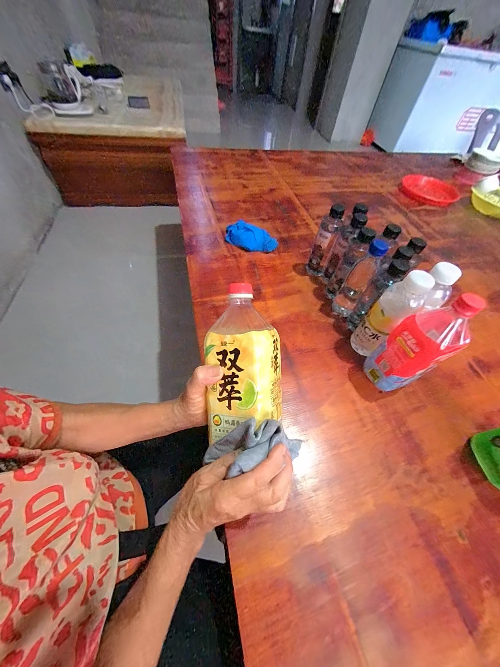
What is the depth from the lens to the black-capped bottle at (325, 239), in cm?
60.5
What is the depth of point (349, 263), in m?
0.530
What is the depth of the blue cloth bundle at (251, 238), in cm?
73.3
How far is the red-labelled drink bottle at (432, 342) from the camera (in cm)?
40.5
